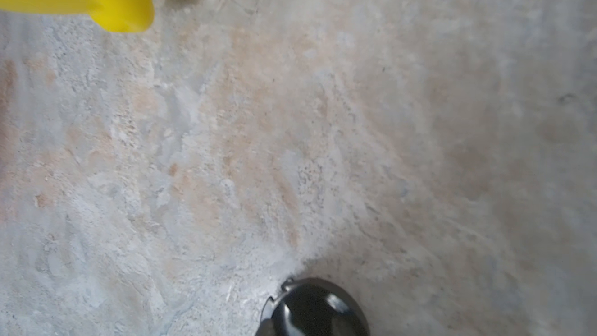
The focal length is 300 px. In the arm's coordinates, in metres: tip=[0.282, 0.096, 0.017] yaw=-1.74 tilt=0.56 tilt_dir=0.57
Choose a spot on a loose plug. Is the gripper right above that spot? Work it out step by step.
Loose plug: at (314, 296)
Where the gripper would land: (304, 332)
Error right in the image ≈ 0.003 m
Error up in the image ≈ 0.011 m
Image right, in the arm's axes = (cos(yaw), sin(yaw)) = (cos(-1.74), sin(-1.74)) = (-0.168, -0.986)
Image up, in the arm's axes = (-sin(yaw), cos(yaw)) = (0.986, -0.168)
Move = error right · image right + error up · image up = 0.003 · (-0.168, -0.986) + 0.011 · (0.986, -0.168) = (0.010, -0.005) m
Goal = tip + move = (0.282, 0.096) + (0.010, -0.005) = (0.292, 0.091) m
Distance to move = √(0.010² + (-0.005)²) = 0.011 m
Lined up (within 0.02 m)? 0.011 < 0.02, so yes
